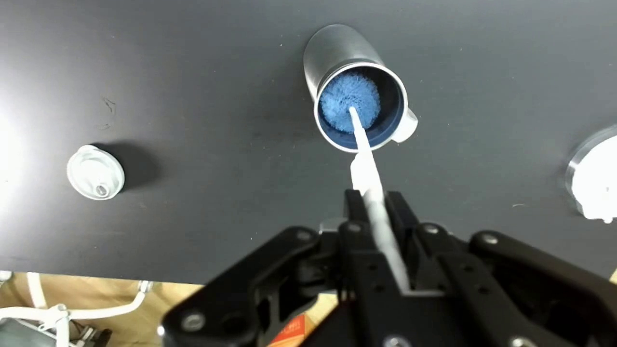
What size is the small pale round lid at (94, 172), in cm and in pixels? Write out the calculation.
True span ≈ 9.0 cm
Opposite edges: (74, 154), (116, 193)
Span in the image = √((116 − 74)² + (193 − 154)²) = 57 px
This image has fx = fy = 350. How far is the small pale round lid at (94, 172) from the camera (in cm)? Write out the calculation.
Depth = focal length × true span ÷ span in the image = 350 × 9.0 ÷ 57 = 55.3 cm
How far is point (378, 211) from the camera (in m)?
0.15
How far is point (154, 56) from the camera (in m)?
0.52
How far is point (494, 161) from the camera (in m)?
0.61
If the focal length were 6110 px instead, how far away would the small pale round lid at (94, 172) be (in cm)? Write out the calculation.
Depth = focal length × true span ÷ span in the image = 6110 × 9.0 ÷ 57 = 964.7 cm
